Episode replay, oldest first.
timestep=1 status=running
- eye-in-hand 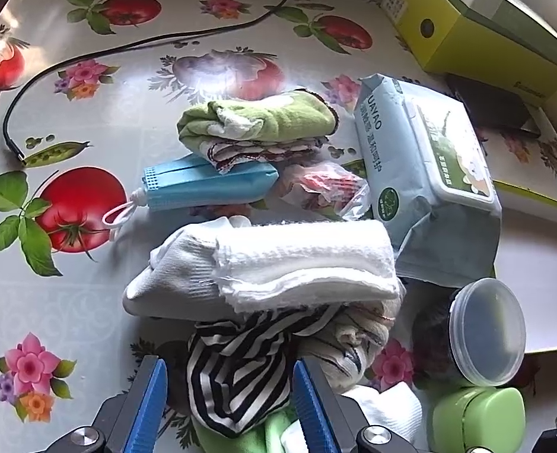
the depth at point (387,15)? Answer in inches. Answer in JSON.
{"result_in": 17.6}
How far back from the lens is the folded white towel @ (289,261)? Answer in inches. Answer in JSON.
{"result_in": 7.2}
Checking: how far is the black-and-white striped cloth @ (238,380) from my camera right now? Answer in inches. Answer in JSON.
{"result_in": 7.1}
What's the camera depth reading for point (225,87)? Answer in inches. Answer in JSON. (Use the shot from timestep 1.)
{"result_in": 12.1}
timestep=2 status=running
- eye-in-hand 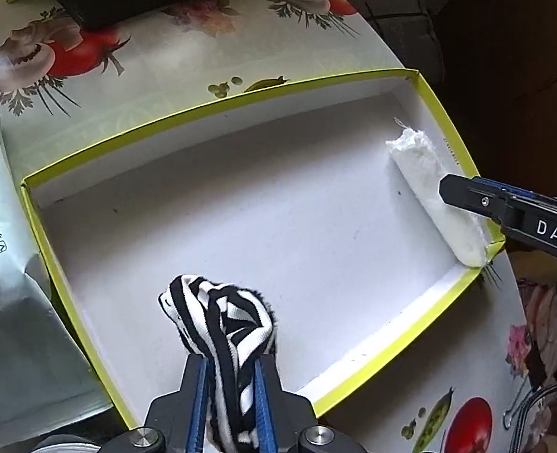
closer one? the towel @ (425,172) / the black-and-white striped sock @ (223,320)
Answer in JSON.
{"result": "black-and-white striped sock"}
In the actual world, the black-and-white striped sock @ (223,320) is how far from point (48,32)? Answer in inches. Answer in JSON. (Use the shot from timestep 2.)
{"result_in": 8.8}
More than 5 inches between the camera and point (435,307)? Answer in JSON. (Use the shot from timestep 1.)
{"result": true}
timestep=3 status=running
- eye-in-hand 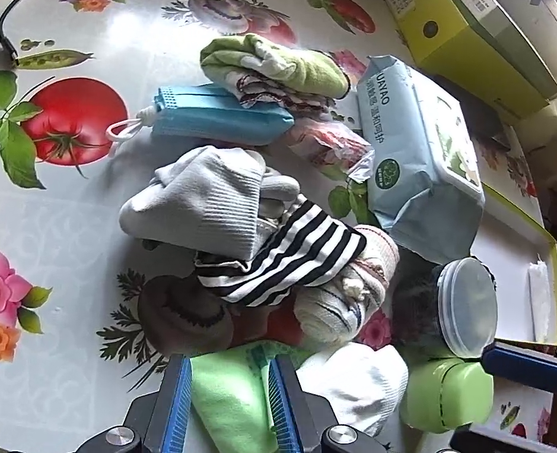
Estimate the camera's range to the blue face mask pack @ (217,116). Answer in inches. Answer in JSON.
{"result_in": 8.2}
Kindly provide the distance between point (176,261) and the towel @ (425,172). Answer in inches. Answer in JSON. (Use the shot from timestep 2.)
{"result_in": 6.6}
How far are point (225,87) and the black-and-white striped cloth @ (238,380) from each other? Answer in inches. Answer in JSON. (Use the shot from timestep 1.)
{"result_in": 9.5}
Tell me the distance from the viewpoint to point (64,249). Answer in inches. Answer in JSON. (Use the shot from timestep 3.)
{"result_in": 6.8}
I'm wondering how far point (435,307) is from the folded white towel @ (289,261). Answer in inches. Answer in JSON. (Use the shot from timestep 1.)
{"result_in": 5.2}
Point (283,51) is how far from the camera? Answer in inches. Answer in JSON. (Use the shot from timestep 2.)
{"result_in": 10.1}
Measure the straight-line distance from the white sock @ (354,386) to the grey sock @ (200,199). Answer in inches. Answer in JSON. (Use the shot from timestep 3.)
{"result_in": 5.0}
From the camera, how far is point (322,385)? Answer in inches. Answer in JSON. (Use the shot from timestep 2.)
{"result_in": 7.1}
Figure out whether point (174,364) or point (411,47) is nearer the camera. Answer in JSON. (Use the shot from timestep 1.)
{"result": "point (174,364)"}
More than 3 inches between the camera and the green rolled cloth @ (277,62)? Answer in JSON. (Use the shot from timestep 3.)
{"result": true}
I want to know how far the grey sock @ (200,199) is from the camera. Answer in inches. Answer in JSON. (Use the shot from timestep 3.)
{"result_in": 6.7}
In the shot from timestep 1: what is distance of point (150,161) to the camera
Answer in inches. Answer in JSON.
{"result_in": 10.2}
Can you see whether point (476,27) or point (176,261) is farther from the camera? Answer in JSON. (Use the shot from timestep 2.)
{"result": "point (476,27)"}
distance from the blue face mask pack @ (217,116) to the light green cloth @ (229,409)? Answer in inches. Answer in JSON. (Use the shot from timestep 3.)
{"result_in": 6.5}
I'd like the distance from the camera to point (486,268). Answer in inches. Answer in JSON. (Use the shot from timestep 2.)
{"result_in": 11.3}
